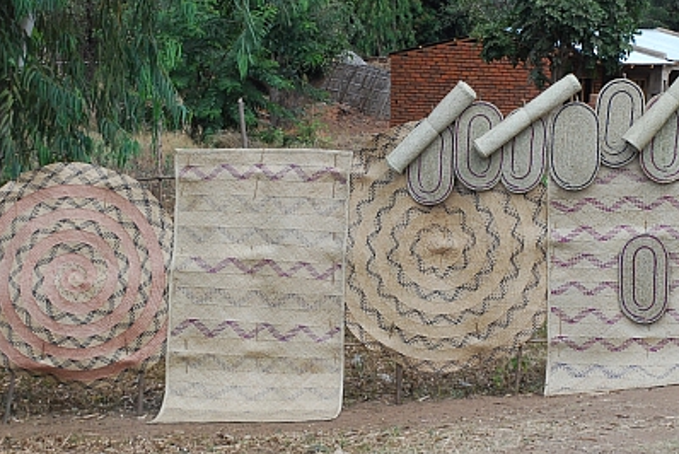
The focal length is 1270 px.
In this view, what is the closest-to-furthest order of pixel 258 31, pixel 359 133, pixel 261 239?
pixel 261 239 → pixel 258 31 → pixel 359 133

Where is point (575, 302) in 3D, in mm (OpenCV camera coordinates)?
(1525, 490, 8140)

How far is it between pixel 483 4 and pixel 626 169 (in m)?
30.4

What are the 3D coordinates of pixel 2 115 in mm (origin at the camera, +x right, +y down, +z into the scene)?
(-2545, -846, 9614)

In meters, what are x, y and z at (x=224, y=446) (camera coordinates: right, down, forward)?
(-0.67, 1.28, 7.43)

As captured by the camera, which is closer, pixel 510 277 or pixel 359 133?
pixel 510 277

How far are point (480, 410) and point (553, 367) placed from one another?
620 mm

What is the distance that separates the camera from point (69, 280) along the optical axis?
8007 millimetres

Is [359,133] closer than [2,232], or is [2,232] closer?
[2,232]

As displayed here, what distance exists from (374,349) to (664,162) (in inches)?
87.2

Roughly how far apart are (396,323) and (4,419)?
262 cm

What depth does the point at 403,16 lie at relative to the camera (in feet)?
130

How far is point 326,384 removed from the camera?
8019 millimetres

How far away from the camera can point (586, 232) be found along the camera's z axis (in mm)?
8121

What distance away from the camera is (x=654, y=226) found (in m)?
8.13

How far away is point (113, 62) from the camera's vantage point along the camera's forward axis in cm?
1044

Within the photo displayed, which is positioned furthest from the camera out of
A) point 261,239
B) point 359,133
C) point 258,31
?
point 359,133

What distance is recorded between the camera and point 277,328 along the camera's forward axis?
8.01 metres

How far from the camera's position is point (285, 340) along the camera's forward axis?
8019 millimetres

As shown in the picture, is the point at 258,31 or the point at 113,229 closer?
the point at 113,229

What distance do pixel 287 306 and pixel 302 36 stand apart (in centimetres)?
1896

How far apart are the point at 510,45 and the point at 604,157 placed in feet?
61.8

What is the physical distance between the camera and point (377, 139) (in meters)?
8.14
